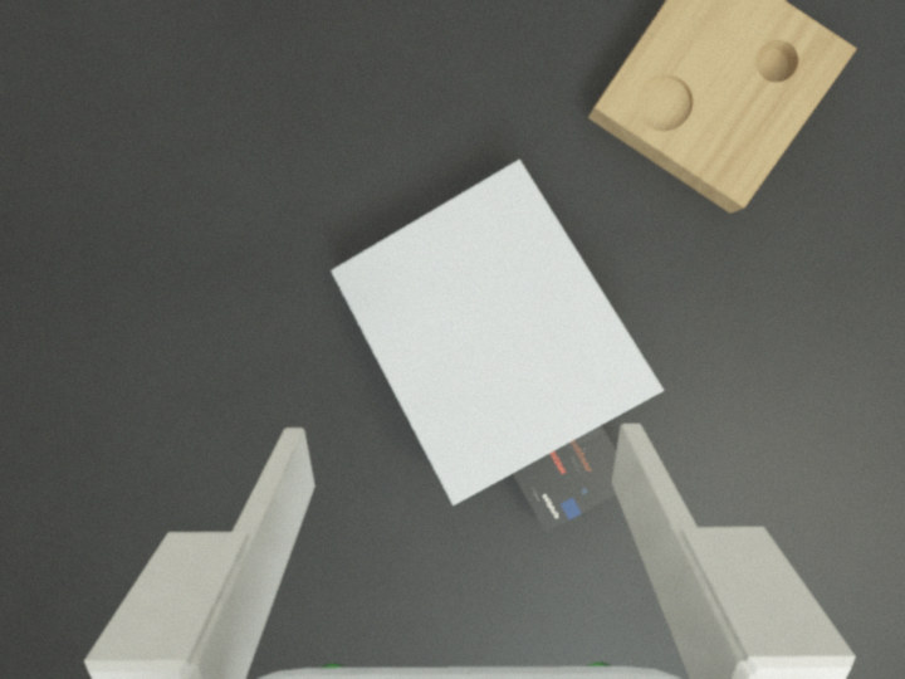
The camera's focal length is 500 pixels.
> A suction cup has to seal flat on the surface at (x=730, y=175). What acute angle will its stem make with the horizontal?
90 deg.
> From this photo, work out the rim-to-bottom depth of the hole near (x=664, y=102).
3mm.
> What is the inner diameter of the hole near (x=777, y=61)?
19mm.
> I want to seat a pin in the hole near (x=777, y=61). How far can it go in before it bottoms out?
7mm.
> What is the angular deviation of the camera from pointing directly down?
4 deg.
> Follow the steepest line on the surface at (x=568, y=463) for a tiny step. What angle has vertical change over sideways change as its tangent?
0 deg.
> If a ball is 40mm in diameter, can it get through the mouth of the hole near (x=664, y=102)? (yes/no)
No.
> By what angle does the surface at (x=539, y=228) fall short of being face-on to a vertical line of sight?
11 deg.
